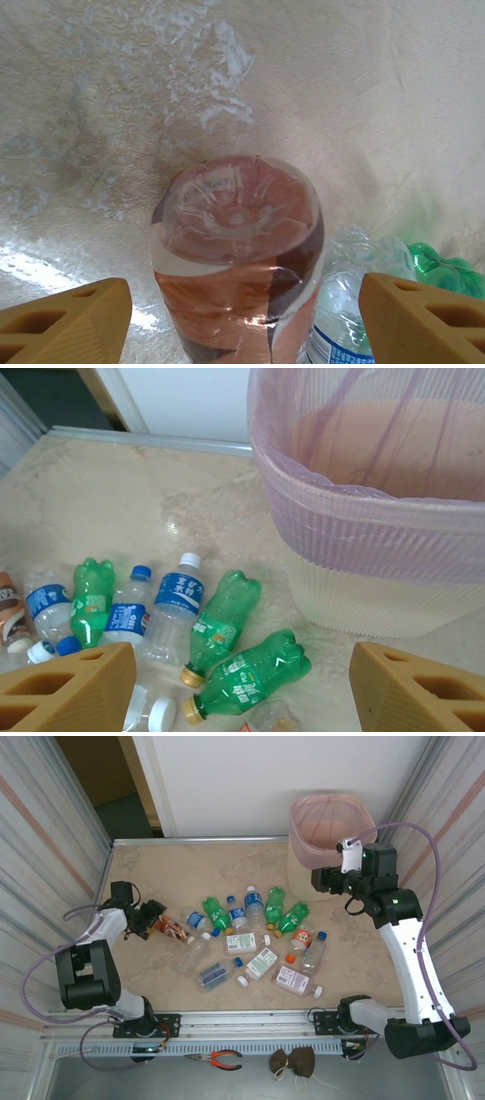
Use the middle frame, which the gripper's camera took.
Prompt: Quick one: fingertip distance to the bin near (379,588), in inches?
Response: Looks like 7in.

